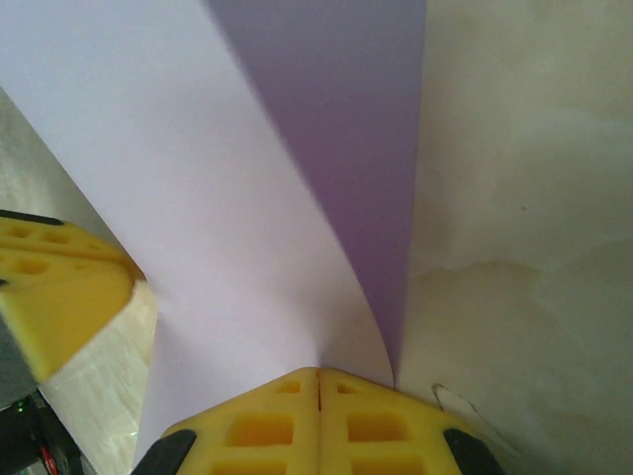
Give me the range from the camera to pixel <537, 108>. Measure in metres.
0.051
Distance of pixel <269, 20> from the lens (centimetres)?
7.6
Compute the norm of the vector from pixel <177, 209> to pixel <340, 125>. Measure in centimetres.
6.6
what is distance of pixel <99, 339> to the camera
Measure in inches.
8.2
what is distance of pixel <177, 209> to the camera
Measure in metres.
0.117
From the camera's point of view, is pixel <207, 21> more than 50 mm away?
yes
